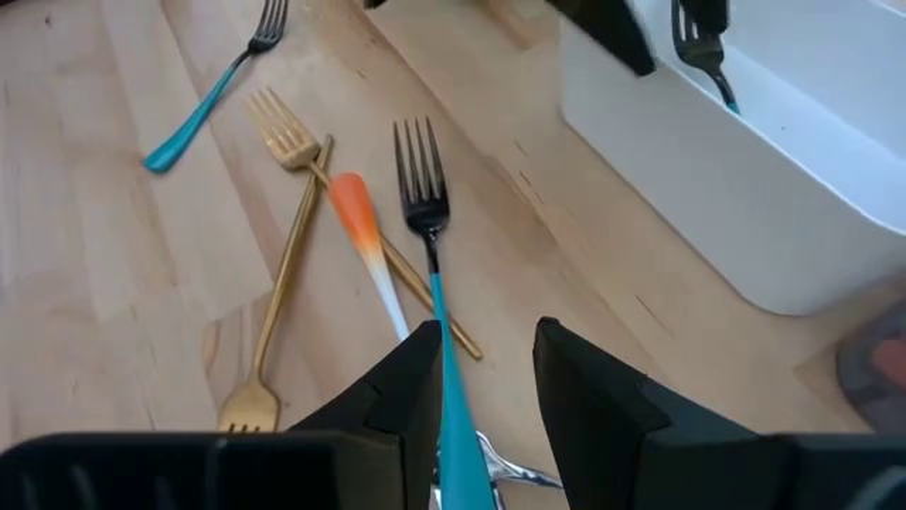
### With image x growing to the right, if the target is the blue handle at (463, 472) and the gripper is at the blue-handled fork at (162, 157), is the error (target x minus gripper x) negative or positive?
Positive

### Approaching the blue-handled fork at (162, 157) to sweep it apart from the blue handle at (463, 472): come at it from the right or left, in camera terms?
Right

